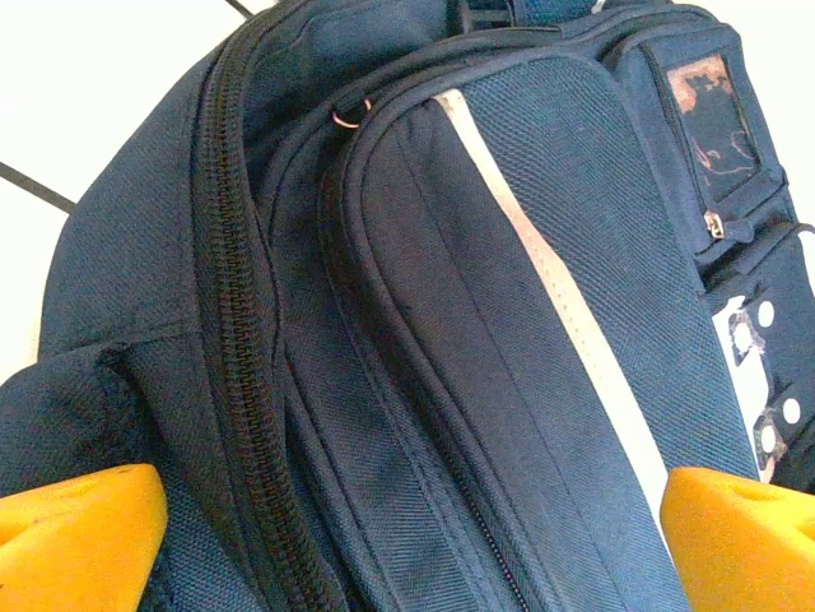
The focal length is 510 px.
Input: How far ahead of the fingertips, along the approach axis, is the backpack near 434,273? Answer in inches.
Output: roughly 2.2 in
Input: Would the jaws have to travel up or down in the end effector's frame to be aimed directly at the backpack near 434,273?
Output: up
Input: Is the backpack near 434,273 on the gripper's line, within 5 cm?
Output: yes
